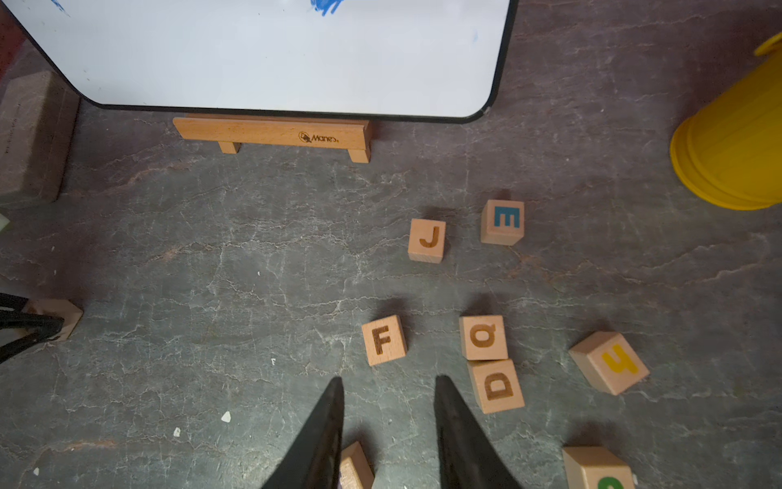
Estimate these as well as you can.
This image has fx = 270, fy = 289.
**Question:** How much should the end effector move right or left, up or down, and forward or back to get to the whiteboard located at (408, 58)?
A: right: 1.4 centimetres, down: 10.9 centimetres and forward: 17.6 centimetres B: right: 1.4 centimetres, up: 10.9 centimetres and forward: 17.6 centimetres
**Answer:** B: right: 1.4 centimetres, up: 10.9 centimetres and forward: 17.6 centimetres

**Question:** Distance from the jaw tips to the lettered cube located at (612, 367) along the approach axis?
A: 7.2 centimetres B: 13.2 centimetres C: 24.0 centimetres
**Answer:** A: 7.2 centimetres

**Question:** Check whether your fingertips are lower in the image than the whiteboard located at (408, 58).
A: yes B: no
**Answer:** A: yes

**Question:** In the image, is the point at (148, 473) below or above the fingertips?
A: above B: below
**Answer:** B: below

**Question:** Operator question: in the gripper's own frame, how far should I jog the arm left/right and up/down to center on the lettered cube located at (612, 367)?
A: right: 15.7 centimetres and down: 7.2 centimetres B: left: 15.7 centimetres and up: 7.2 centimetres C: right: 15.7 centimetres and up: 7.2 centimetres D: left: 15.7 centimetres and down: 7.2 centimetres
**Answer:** A: right: 15.7 centimetres and down: 7.2 centimetres

